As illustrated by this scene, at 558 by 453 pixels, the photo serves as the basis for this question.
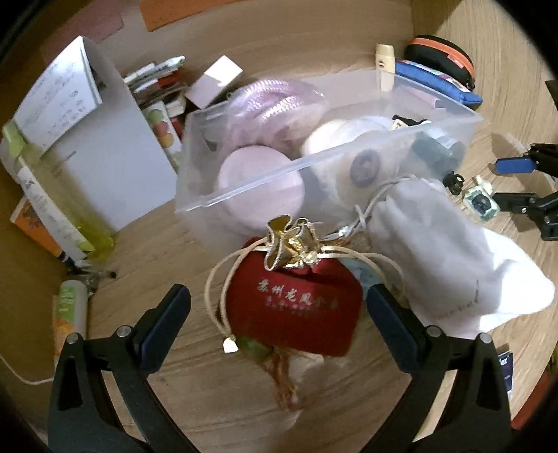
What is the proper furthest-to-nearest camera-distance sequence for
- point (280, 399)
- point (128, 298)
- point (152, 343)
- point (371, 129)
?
point (128, 298), point (371, 129), point (280, 399), point (152, 343)

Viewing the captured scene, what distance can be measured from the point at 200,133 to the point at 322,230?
160mm

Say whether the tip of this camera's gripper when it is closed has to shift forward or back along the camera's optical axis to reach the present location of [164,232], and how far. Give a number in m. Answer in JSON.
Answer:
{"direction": "forward", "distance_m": 0.073}

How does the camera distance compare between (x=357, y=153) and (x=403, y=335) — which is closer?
(x=403, y=335)

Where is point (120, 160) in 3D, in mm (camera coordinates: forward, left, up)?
(177, 171, 71)

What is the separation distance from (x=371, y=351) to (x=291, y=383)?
5.1 cm

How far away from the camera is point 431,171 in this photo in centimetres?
14.8

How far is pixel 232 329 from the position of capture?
10.3 centimetres

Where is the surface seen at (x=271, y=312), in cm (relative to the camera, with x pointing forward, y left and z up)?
(10.5, 0.4, -4.5)

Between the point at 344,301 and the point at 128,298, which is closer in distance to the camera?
the point at 344,301

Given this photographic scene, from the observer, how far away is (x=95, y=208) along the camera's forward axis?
0.636 feet

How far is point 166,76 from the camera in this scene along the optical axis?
15.5cm

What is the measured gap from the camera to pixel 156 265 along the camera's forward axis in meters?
0.178

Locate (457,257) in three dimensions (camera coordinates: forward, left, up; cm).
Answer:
(6.5, -7.4, -1.3)

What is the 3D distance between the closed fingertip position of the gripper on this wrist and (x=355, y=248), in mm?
61

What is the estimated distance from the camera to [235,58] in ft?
0.816

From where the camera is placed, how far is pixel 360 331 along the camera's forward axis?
11.2 centimetres

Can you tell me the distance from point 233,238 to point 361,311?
9.1cm

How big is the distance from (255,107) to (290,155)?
53 mm

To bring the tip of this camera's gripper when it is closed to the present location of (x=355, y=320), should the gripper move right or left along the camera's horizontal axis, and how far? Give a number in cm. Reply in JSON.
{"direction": "right", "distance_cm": 4.3}

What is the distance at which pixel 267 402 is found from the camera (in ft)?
0.311

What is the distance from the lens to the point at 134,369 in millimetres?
43

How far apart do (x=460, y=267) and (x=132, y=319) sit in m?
0.231

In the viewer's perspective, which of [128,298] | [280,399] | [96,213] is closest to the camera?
[280,399]

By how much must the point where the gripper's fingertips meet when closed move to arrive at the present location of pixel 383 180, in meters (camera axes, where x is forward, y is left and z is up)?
(0.007, -0.075, 0.067)

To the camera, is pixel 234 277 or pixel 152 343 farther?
pixel 234 277

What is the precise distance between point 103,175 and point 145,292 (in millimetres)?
141
